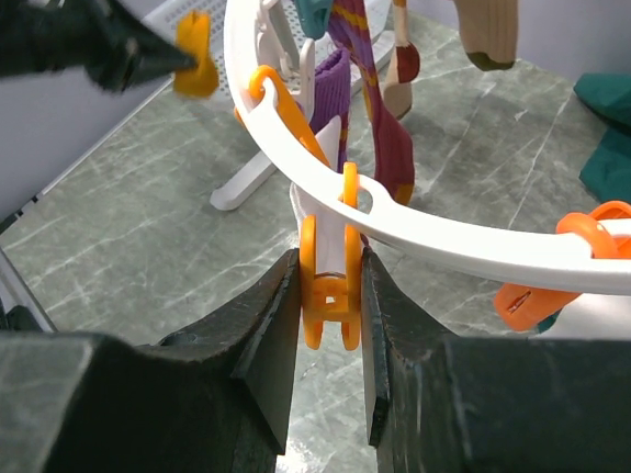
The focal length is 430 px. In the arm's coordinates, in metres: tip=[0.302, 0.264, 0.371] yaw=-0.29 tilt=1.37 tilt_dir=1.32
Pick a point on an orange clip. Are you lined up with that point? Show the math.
Orange clip: at (329, 288)
Where the gripper would land if lowered straight down: (330, 260)
Error right in the picture ≈ 0.002 m
Error up in the picture ≈ -0.013 m
Picture right, in the arm's axes = (cos(yaw), sin(yaw)) = (cos(-0.29), sin(-0.29)) = (0.958, -0.286)
Picture up, in the arm's axes = (-sin(yaw), cos(yaw)) = (0.286, 0.958)
Move = error right · picture right + error up · picture up = 0.002 · (0.958, -0.286) + (-0.013) · (0.286, 0.958) = (-0.002, -0.013) m
Target = tip + move = (0.302, 0.264) + (-0.002, -0.013) = (0.300, 0.251) m
Distance to move = √((-0.002)² + (-0.013)²) = 0.013 m
Lined up (within 0.02 m)? 0.013 < 0.02, so yes
